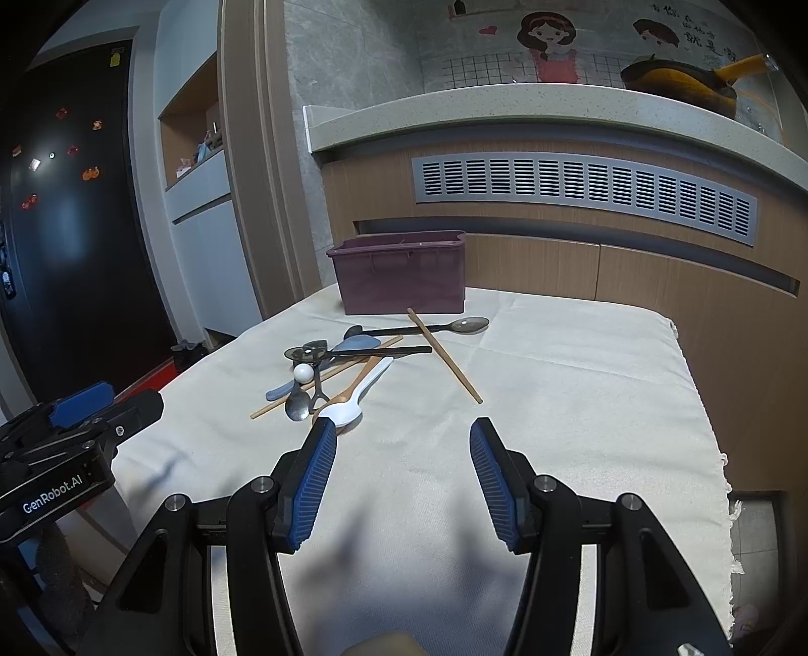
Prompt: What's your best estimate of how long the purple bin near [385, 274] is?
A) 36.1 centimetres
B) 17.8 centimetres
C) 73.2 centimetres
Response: B

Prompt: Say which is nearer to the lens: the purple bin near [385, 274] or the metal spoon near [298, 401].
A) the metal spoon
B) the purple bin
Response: A

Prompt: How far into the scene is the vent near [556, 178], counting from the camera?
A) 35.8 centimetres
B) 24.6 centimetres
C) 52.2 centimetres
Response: A

